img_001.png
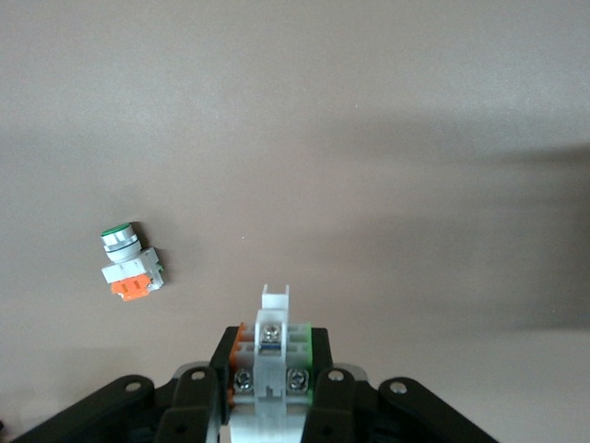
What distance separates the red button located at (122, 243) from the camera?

~30.3 cm.

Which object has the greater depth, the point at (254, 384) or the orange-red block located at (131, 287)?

The orange-red block located at (131, 287).

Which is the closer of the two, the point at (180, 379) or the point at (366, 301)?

The point at (180, 379).

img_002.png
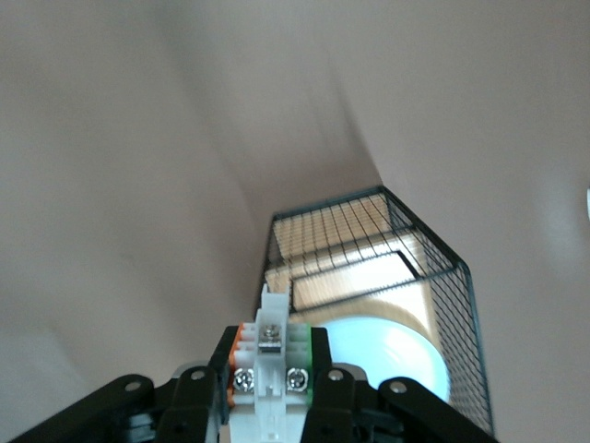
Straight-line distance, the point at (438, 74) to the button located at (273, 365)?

~43.2 cm.

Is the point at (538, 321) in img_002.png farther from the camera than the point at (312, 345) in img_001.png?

Yep.

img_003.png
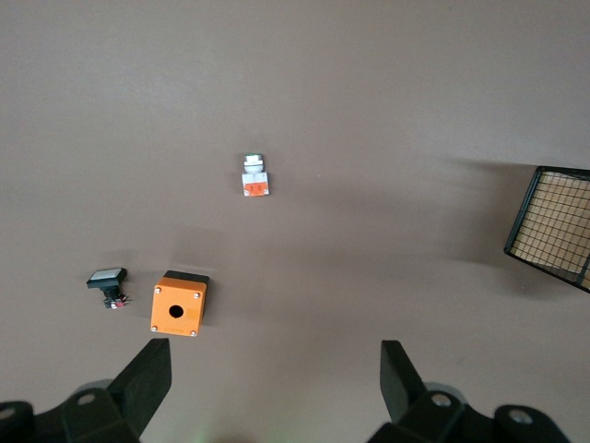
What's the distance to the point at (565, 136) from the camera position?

~58.4 cm.

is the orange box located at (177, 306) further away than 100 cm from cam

Nope.

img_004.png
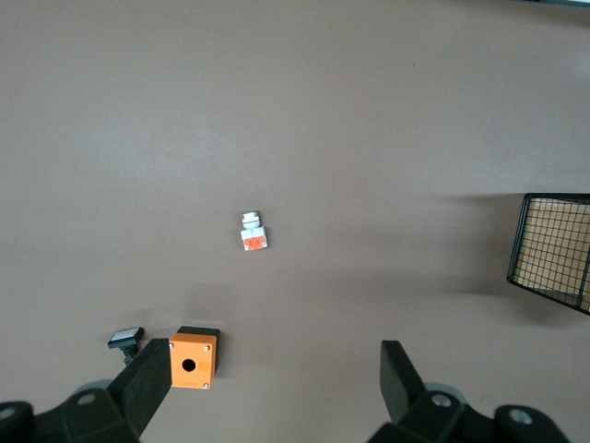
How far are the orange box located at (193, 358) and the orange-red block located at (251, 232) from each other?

~22.2 cm.

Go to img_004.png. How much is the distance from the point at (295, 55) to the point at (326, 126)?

~12.5 cm.

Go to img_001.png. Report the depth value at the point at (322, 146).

~29.7 cm.

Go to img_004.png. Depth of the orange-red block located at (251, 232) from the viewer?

~58.3 cm.

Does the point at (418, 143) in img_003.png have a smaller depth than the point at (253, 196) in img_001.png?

Nope.

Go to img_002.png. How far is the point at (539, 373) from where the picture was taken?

~57.9 cm.

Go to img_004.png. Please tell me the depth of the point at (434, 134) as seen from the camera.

~59.7 cm.

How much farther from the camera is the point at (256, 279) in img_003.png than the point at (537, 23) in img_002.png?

18.7 cm.

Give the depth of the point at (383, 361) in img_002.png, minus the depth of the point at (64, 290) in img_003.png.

-21.6 cm.

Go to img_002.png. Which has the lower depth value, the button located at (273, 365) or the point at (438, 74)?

The button located at (273, 365).

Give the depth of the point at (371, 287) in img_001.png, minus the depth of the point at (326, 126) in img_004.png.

-26.0 cm.

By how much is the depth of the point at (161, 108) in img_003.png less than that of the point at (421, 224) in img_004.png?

8.5 cm.

